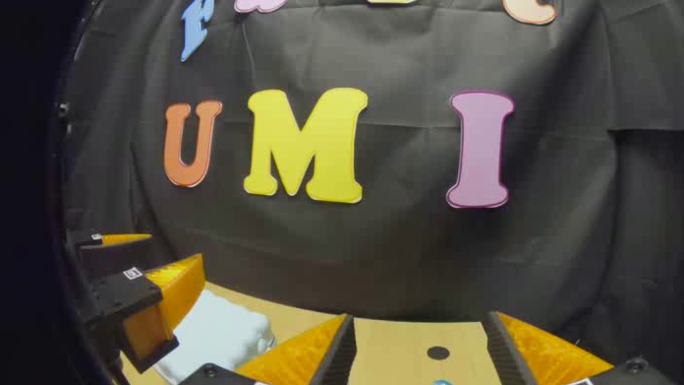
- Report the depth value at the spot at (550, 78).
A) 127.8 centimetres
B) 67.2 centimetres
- B)
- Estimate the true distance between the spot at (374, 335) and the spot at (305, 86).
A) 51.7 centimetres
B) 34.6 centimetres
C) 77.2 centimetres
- C)
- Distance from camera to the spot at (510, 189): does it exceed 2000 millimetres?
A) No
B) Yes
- A)
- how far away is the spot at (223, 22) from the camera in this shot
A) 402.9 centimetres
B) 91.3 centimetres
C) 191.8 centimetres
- B)
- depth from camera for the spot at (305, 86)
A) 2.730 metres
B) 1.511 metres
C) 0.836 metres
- C)
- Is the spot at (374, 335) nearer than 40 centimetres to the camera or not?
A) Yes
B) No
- B)
